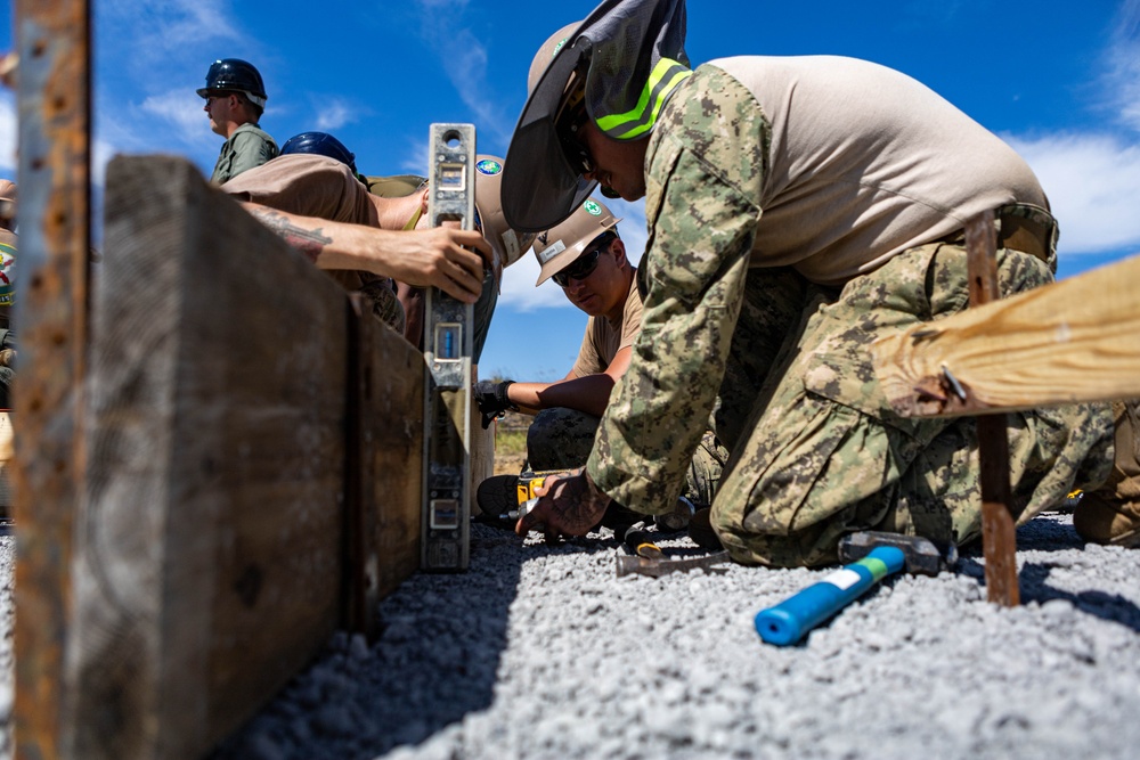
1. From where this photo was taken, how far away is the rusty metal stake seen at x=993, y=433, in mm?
It's roughly 1179 millimeters from the lens.
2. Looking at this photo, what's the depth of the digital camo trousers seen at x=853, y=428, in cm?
It's roughly 144 centimeters from the lens.
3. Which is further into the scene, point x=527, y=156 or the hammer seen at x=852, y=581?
My answer is point x=527, y=156.
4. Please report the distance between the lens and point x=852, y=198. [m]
Point x=852, y=198 sits about 1.50 meters away.
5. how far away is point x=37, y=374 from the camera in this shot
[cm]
The depth is 81 centimeters.
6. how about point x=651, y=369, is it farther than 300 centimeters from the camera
No
